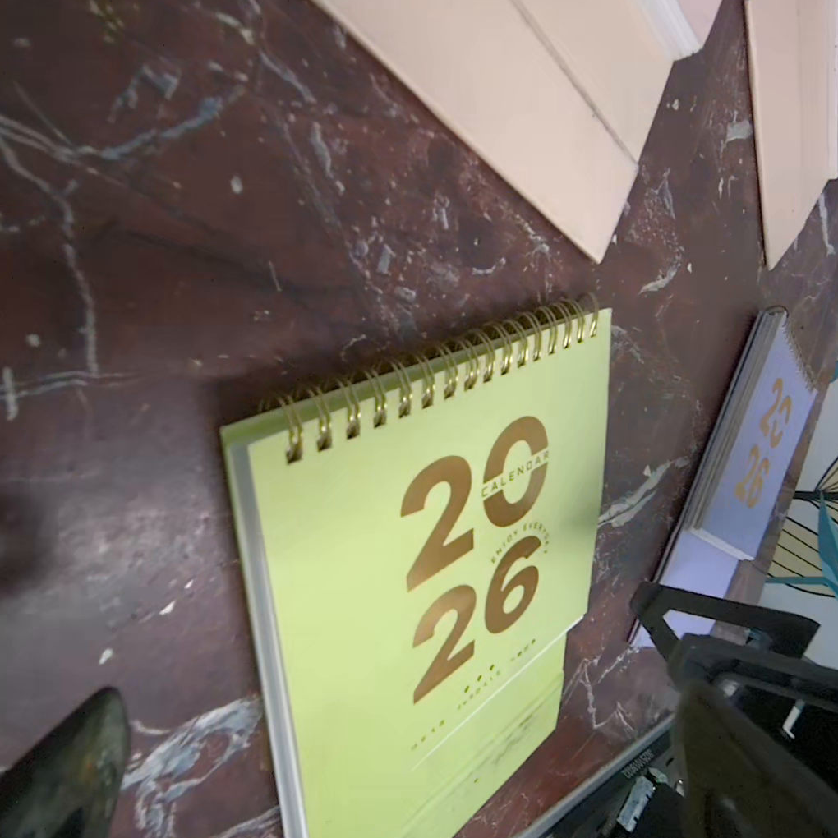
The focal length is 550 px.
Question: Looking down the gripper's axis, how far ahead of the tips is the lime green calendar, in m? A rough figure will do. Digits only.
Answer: 0.07

